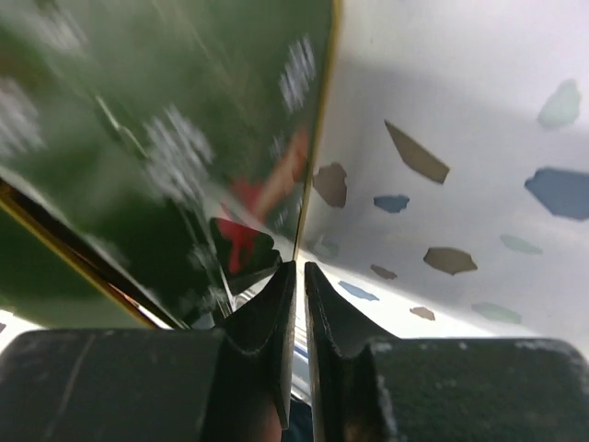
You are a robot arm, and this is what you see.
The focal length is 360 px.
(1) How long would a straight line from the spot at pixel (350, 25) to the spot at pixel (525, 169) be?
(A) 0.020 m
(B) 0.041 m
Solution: B
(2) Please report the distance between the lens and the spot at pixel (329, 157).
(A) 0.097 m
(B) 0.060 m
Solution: A
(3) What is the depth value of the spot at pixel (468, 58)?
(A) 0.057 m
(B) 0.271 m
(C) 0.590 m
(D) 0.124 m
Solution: A
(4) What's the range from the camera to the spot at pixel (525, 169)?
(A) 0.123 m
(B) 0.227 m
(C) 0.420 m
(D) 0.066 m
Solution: D
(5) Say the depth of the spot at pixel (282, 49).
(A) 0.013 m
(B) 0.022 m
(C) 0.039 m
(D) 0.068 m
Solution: D
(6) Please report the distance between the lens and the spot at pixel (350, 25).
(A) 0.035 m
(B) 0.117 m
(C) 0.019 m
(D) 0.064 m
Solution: D
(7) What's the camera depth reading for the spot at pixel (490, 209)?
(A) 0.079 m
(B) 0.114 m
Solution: A
